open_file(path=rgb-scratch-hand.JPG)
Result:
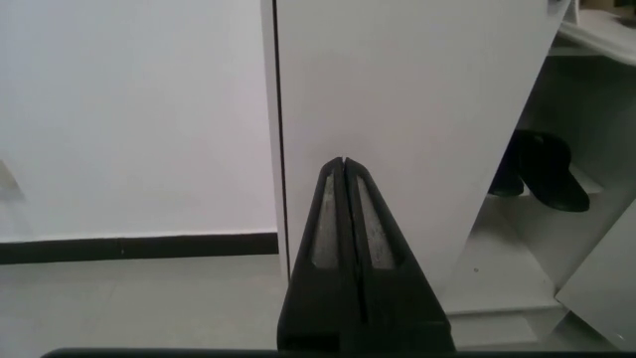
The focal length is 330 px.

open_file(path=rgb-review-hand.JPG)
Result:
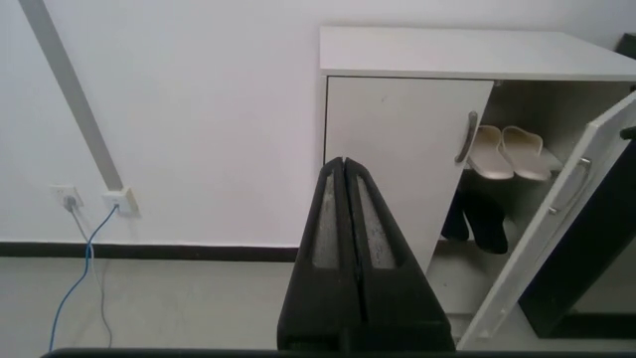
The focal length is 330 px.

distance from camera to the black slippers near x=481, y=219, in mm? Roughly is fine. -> 733 mm.
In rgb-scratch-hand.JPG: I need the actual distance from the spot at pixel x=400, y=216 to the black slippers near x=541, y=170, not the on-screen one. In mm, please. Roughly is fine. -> 257 mm.
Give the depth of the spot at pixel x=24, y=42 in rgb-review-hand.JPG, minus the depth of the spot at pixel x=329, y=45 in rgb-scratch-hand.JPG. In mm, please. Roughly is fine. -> 389 mm.
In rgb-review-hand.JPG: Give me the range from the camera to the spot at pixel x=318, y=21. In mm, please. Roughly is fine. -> 608 mm.
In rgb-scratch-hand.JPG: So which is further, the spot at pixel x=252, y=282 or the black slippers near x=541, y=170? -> The spot at pixel x=252, y=282.
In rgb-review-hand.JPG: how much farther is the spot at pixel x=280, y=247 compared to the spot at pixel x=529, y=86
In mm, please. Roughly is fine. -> 296 mm.
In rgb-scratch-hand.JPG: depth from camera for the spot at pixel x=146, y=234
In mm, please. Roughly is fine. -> 682 mm.
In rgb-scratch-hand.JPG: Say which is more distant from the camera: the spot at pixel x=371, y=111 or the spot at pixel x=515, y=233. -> The spot at pixel x=515, y=233.
